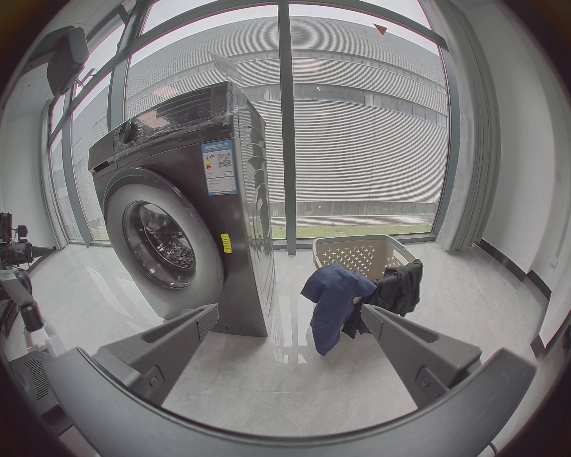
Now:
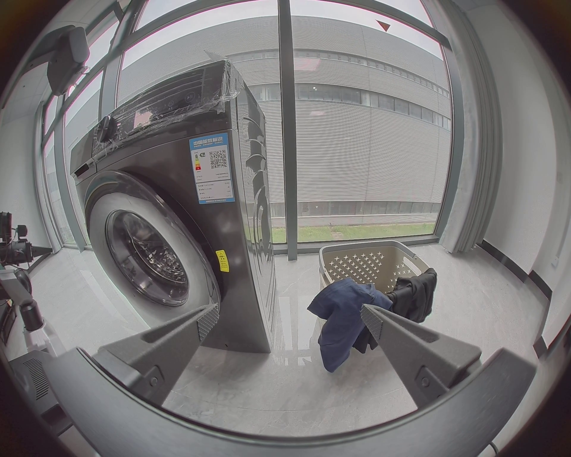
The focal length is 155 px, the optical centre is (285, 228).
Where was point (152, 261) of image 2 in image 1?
[162, 249]
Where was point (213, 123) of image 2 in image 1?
[220, 133]
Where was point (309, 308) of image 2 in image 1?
[302, 292]
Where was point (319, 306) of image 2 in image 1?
[310, 289]
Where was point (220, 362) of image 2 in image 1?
[221, 345]
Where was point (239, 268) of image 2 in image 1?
[240, 252]
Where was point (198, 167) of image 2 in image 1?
[208, 166]
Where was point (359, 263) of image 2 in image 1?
[351, 255]
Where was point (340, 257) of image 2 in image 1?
[332, 249]
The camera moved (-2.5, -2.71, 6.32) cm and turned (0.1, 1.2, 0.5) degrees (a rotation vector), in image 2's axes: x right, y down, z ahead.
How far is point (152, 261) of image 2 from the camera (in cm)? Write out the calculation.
Match in image 1: (162, 249)
Lens distortion: too large to triangulate
Estimated depth ≈ 41.2 cm
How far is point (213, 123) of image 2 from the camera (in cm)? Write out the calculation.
Match in image 1: (220, 133)
Lens distortion: too large to triangulate
Estimated depth ≈ 19.3 cm
